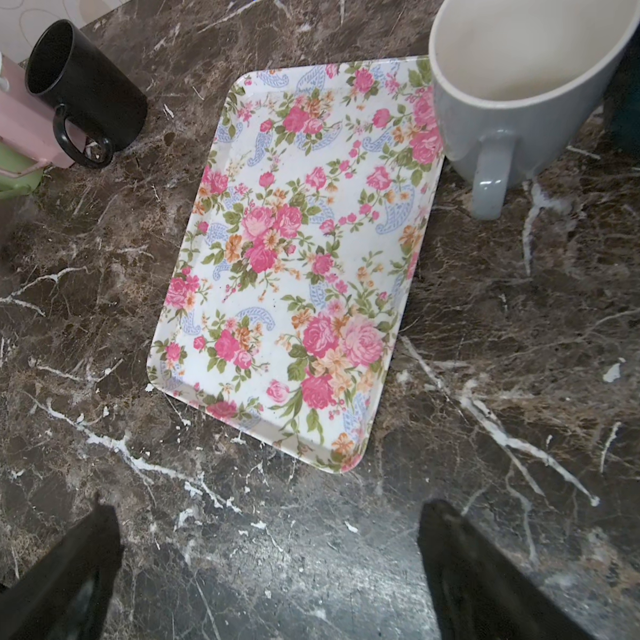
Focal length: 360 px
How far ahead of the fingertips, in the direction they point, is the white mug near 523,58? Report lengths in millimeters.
176 mm or so.
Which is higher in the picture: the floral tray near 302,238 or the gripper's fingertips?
The floral tray near 302,238 is higher in the picture.
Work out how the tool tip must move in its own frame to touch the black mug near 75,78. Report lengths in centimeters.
Shift 19.2 cm to the left, 12.7 cm up and 35.9 cm forward.
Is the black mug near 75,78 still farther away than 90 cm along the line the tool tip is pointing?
no
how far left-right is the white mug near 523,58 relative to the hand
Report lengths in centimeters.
Just about 14.2 cm to the right.
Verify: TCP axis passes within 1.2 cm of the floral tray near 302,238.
no
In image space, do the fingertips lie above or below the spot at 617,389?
The fingertips appear below the spot at 617,389 in the camera image.
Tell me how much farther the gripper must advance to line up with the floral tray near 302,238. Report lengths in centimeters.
Around 23.6 cm to go.
